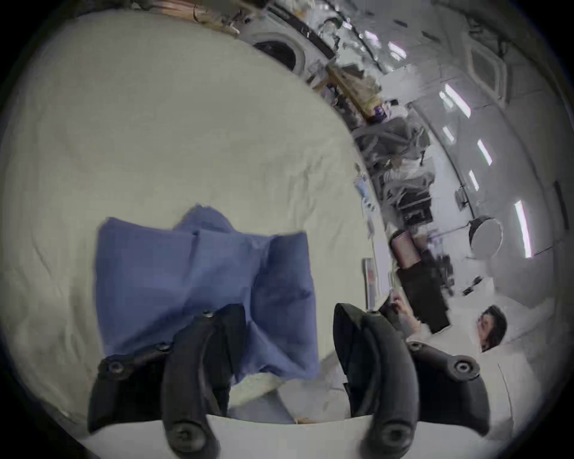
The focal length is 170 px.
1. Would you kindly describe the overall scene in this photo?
A wide-angle view from just behind a dark two-fingered gripper shows a blue cloth lying on a large pale surface. Beyond it is a cluttered indoor room with assorted equipment and bright ceiling lights, and part of a person can be seen at the right.
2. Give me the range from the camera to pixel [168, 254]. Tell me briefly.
13.7 cm or so.
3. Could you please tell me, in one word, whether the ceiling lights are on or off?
On
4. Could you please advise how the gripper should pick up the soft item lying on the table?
Pinch a raised fold of the fabric gently between the fingers and lift it slowly.
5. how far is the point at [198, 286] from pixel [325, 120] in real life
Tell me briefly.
Approximately 78.6 cm.
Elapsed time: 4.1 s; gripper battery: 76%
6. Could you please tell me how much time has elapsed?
4.1 s
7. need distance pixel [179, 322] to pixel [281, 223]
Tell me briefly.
It comes to 20.4 cm.
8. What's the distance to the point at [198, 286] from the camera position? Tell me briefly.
Maybe 15.3 cm.
